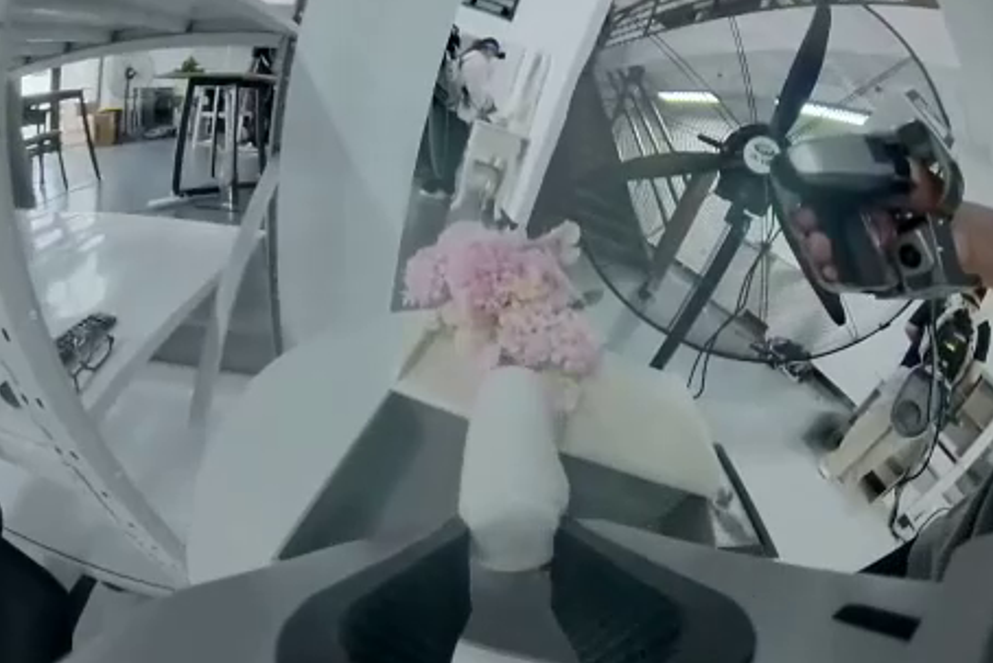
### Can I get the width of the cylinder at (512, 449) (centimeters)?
Around 3.5 centimeters, I'd say.

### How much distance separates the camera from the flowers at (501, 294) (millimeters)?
211 millimeters from the camera.

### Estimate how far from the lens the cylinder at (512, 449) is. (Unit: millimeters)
112 millimeters or so.

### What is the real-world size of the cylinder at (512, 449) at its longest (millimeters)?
76 millimeters end to end.

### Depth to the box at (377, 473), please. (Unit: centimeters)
Approximately 20.8 centimeters.

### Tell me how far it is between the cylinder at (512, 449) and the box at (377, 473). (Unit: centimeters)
Around 13.9 centimeters.

